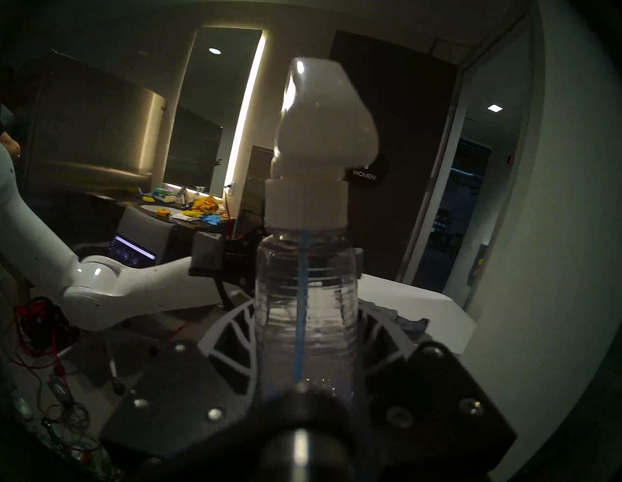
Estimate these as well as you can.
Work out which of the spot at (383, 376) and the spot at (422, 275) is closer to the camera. The spot at (383, 376).
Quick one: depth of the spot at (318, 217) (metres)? 0.08 m.
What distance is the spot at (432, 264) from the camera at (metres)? 4.00 m.
